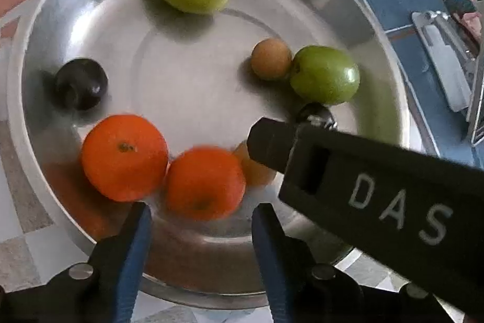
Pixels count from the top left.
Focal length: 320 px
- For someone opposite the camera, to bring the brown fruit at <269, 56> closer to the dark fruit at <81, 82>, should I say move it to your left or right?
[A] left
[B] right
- [B] right
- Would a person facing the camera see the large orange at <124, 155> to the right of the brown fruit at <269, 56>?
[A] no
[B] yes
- [B] yes
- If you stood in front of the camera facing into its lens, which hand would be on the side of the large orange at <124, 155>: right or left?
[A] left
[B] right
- [B] right
